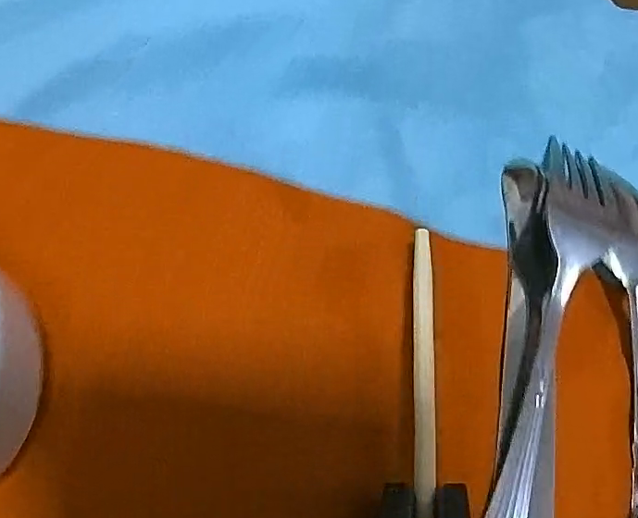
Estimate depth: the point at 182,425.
12.4 centimeters.
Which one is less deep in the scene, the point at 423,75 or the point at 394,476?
The point at 394,476.
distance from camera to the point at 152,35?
15.8 centimeters.
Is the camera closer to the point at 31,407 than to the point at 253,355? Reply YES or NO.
YES.
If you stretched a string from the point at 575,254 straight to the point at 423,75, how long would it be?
7.8 centimeters.
